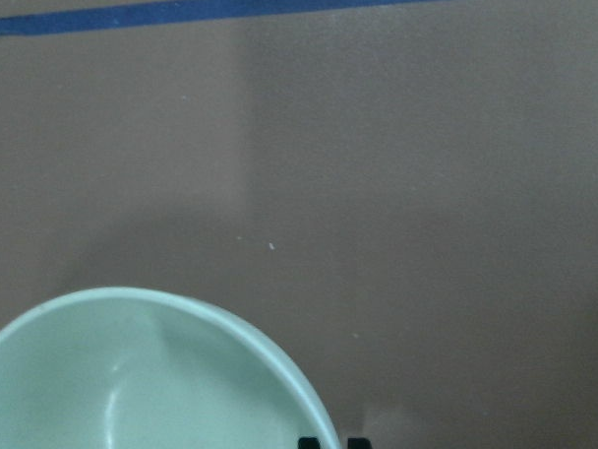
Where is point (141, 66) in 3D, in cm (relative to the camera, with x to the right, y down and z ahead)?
(-6.9, -6.9, 19.7)

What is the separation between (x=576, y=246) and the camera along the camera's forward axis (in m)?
0.169

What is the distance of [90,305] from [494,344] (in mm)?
154

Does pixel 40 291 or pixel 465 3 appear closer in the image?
pixel 465 3

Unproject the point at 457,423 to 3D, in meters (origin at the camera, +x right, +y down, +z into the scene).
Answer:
(0.060, 0.075, 0.173)

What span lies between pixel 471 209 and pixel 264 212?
81 mm

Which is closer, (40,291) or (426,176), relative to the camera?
(426,176)

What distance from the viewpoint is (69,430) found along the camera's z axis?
185 mm

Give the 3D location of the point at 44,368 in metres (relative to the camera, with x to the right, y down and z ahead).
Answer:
(-0.099, 0.056, 0.177)

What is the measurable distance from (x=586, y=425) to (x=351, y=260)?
0.340 feet

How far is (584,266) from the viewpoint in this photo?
0.169m

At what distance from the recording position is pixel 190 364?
0.609 feet

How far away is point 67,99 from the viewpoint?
0.660 feet

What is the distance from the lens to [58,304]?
171 mm

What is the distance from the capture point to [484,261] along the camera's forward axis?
0.174m

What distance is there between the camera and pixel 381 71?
0.596ft

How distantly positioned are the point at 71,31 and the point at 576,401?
0.256 m

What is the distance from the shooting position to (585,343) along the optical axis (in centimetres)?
16.8

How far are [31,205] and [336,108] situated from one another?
14.1 centimetres
